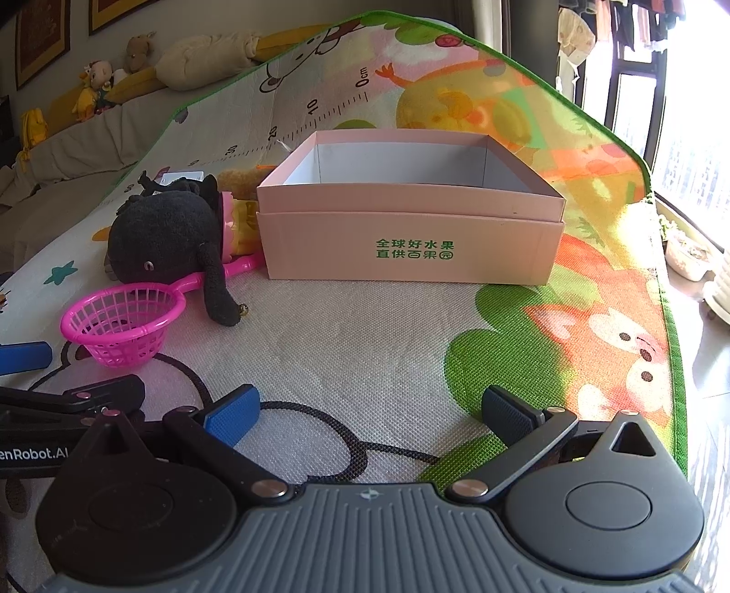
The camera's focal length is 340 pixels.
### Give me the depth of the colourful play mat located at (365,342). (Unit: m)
about 0.188 m

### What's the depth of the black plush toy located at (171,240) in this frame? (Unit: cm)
about 18.8 cm

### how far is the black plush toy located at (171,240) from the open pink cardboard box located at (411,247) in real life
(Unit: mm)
about 153 mm

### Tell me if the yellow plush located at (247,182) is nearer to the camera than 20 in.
yep

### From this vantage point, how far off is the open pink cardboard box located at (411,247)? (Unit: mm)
about 212 mm

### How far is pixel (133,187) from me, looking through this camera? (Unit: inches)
about 25.1 in

